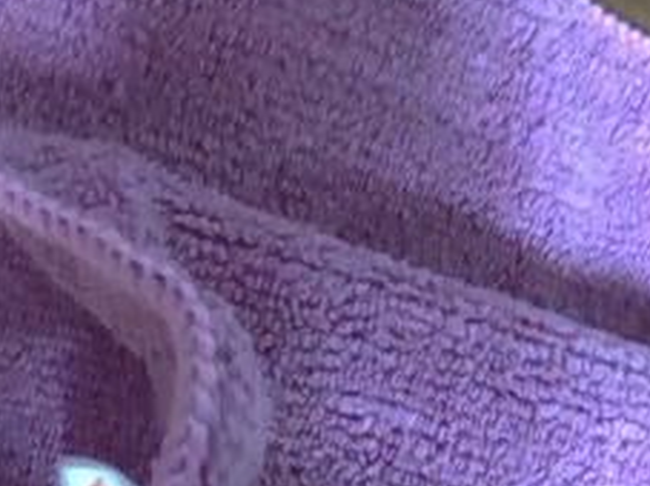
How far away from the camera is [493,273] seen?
0.559 ft

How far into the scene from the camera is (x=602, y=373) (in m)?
0.174

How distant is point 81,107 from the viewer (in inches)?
5.34

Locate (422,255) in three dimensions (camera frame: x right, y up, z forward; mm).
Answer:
(15, -2, 164)

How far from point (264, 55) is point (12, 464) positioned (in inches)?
2.88

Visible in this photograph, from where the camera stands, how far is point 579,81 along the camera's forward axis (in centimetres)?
17.5

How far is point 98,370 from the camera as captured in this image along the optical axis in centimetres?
13.0

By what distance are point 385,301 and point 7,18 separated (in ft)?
0.238

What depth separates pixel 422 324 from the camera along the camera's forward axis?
156 mm

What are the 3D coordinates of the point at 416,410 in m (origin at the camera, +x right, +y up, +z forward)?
(0.014, -0.028, 0.157)

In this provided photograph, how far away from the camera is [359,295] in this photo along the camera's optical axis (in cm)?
15.0

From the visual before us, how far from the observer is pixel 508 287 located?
17.2 centimetres

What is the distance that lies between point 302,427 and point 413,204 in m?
0.042

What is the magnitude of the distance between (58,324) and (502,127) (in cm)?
8.4

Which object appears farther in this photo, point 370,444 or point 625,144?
point 625,144

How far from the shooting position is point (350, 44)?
6.08 inches

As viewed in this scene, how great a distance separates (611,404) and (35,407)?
0.336 ft

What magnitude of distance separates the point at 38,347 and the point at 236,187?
4.1 cm

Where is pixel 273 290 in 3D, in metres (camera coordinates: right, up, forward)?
(-0.008, -0.007, 0.143)
